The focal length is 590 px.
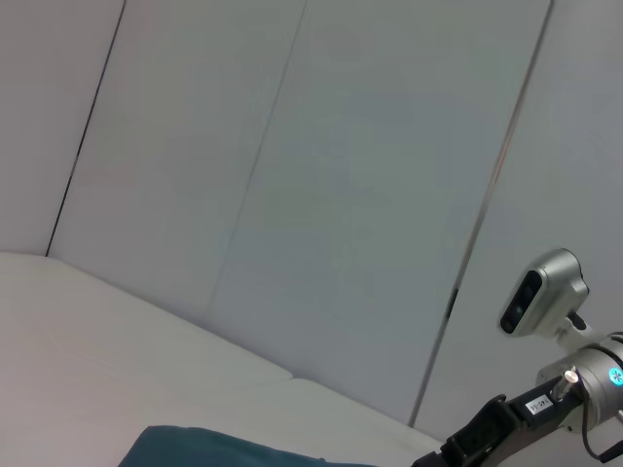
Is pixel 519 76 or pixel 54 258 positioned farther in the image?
pixel 54 258

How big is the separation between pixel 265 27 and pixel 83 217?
1.666 ft

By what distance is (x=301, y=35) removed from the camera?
1008 millimetres

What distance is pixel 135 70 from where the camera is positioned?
1.156 meters

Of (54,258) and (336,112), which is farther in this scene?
(54,258)

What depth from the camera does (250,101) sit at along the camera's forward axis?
1038 millimetres

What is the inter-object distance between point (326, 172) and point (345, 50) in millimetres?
202

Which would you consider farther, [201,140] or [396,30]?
[201,140]

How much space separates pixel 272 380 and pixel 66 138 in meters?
0.650

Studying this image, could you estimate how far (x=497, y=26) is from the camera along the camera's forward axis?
85.6 centimetres

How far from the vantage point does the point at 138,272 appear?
1103 millimetres

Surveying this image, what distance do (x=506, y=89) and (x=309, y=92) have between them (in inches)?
12.40

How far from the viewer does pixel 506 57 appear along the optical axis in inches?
33.27

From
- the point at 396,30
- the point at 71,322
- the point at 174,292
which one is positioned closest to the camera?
the point at 71,322

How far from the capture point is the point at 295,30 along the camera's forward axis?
1015 mm

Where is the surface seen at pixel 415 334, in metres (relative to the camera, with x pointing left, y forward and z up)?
(-0.159, 0.858, -0.140)

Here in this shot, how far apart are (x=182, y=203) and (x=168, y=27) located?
0.345 meters

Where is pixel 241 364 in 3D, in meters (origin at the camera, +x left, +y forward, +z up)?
(0.094, 0.880, -0.188)

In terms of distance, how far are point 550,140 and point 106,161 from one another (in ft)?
2.624

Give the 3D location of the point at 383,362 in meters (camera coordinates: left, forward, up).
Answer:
(-0.114, 0.874, -0.184)

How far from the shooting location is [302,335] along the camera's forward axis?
3.077 feet

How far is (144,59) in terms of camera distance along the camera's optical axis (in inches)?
45.34

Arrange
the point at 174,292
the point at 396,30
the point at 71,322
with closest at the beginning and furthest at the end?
the point at 71,322 < the point at 396,30 < the point at 174,292
